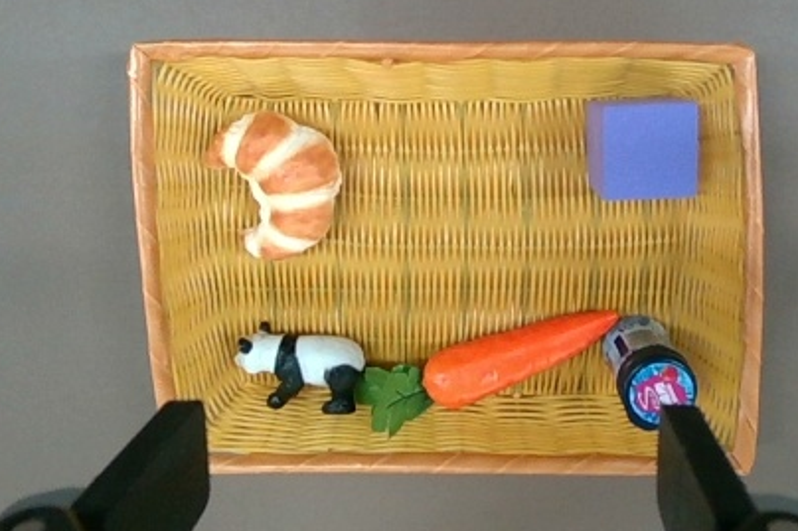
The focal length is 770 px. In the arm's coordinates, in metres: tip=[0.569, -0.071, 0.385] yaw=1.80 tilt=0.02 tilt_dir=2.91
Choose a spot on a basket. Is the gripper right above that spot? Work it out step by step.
Basket: at (471, 229)
Spot straight below the gripper: (461, 211)
Gap right in the picture ≈ 0.006 m
Gap up in the picture ≈ -0.014 m
Picture right, in the arm's axes = (cos(yaw), sin(yaw)) = (cos(1.80), sin(1.80)) = (-0.227, 0.974)
Picture up, in the arm's axes = (-sin(yaw), cos(yaw)) = (-0.974, -0.227)
Move = gap right × picture right + gap up × picture up = 0.006 × (-0.227, 0.974) + (-0.014) × (-0.974, -0.227) = (0.012, 0.009) m
Target = tip + move = (0.569, -0.071) + (0.012, 0.009) = (0.581, -0.062) m
Length of the move = √(0.012² + 0.009²) = 0.015 m
Lined up (within 0.02 m)? 0.015 < 0.02, so yes
